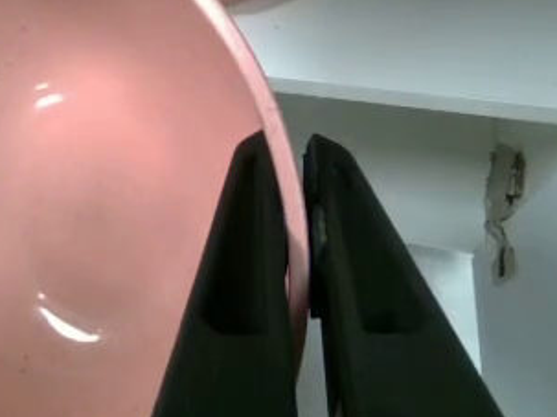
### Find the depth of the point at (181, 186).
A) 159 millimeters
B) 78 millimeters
A

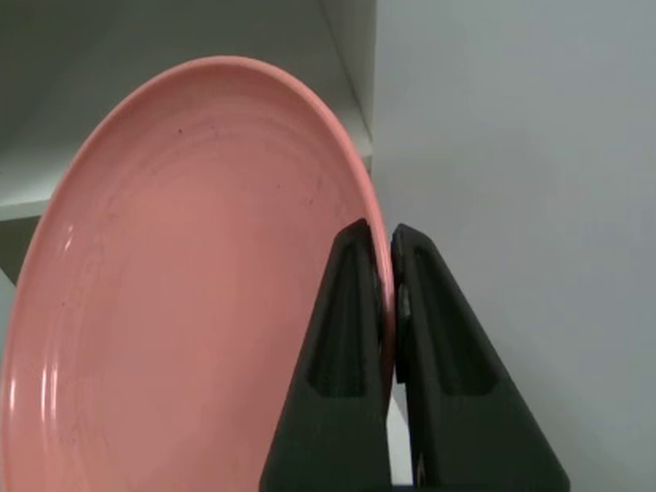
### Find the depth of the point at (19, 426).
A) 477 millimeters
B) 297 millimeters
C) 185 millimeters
C

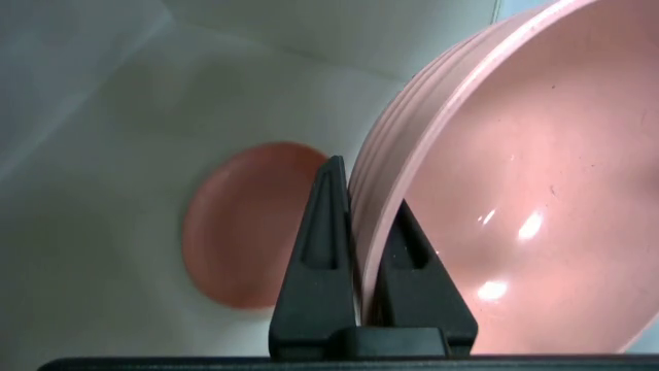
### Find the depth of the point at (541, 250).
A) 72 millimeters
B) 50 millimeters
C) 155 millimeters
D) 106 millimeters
C

